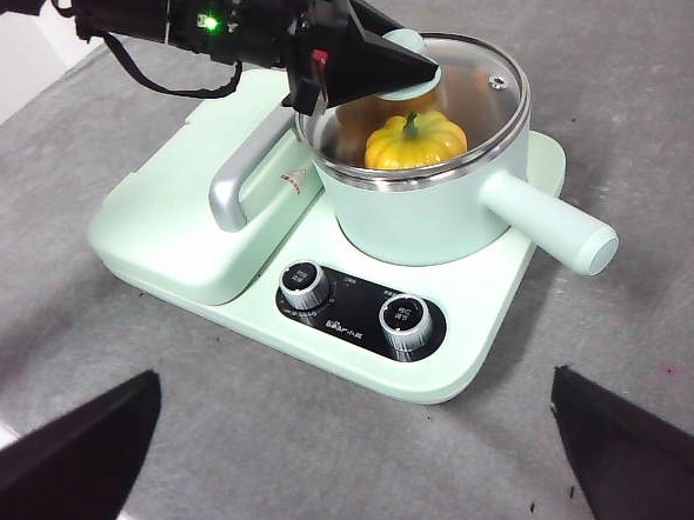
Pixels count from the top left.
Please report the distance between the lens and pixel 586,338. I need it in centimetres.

37.9 cm

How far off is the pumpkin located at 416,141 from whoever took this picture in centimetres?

39.7 cm

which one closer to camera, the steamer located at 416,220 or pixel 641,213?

The steamer located at 416,220

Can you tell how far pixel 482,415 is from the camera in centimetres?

36.3 cm

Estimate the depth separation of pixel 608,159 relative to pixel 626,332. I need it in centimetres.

10.2 cm

